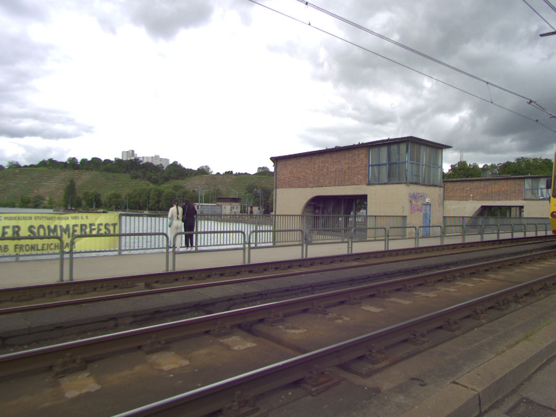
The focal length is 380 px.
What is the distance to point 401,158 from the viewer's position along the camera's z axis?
2167cm

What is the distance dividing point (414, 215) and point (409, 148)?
11.8ft

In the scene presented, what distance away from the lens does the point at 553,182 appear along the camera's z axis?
13704 millimetres

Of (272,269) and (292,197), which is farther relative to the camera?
(292,197)

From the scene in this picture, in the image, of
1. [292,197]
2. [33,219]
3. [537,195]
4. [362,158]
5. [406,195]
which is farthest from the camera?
[537,195]

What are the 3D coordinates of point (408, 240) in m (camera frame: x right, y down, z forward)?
(6.32, 1.49, 18.48)

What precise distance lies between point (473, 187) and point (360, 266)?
138ft

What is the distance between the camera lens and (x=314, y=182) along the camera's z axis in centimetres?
2691

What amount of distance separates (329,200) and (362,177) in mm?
5833

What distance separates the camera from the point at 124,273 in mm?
8639

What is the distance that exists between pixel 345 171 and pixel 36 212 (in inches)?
722

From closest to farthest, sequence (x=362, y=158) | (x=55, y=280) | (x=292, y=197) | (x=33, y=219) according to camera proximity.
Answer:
(x=55, y=280)
(x=33, y=219)
(x=362, y=158)
(x=292, y=197)

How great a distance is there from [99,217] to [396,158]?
1653 cm

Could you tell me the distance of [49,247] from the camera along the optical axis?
1004 cm

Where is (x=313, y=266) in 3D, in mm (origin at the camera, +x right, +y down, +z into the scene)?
(883, 1376, 9397)

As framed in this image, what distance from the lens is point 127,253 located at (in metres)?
11.6

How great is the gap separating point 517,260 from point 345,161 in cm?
1546

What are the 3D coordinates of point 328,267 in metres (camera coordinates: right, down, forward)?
(1.06, 1.18, 7.97)

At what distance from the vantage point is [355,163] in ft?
79.1

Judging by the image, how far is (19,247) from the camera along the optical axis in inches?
381

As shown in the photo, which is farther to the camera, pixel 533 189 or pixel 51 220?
pixel 533 189

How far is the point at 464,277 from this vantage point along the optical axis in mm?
7846

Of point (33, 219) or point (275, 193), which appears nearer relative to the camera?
point (33, 219)
